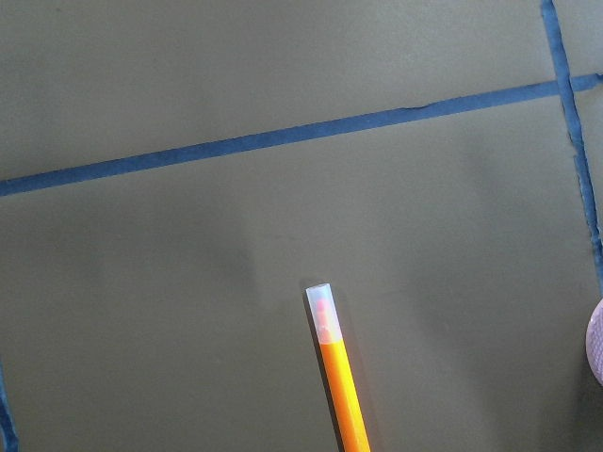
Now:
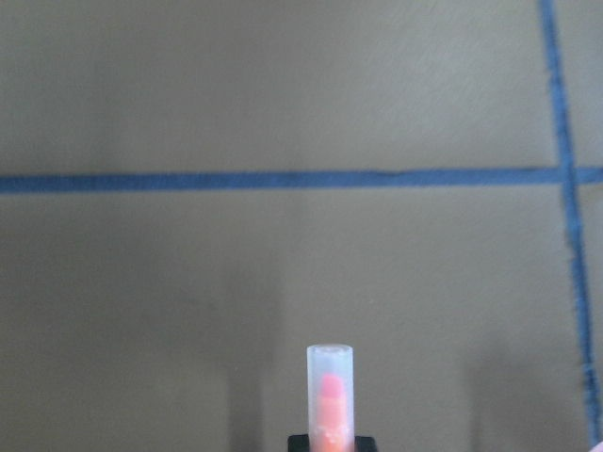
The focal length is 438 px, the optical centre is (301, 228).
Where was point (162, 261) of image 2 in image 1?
[247, 209]
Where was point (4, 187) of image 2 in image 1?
[109, 172]
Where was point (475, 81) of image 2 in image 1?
[477, 16]
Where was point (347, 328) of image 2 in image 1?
[400, 238]
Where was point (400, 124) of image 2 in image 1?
[419, 65]
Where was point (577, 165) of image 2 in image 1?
[572, 75]
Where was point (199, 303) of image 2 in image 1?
[282, 237]
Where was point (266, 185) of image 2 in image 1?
[317, 134]
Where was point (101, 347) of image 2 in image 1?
[214, 283]
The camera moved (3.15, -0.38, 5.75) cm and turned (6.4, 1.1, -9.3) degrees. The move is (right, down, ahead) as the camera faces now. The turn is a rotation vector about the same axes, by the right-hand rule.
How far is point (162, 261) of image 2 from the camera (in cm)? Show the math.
In image 1: (247, 209)
Lens distortion: small
Without the rotation = (247, 209) rotated by (-6.4, -1.1, 9.3) degrees = (238, 249)
Shift in x = 238 − 162 = 76 px
Pixels from centre = 238 − 301 = -63 px
Depth = (focal length × move right − pixels from centre × move ahead) / shift = (438 × 3.15 − (-63) × 5.75) / 76 = (1379.7 − (-362.25)) / 76 = 1741.95 / 76 = 22.9 cm
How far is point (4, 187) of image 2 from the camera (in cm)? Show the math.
In image 1: (109, 172)
Lens distortion: small
Without the rotation = (109, 172) rotated by (-6.4, -1.1, 9.3) degrees = (109, 190)
Shift in x = 109 − 4 = 105 px
Pixels from centre = 109 − 301 = -192 px
Depth = (focal length × move right − pixels from centre × move ahead) / shift = (438 × 3.15 − (-192) × 5.75) / 105 = (1379.7 − (-1104)) / 105 = 2483.7 / 105 = 23.7 cm
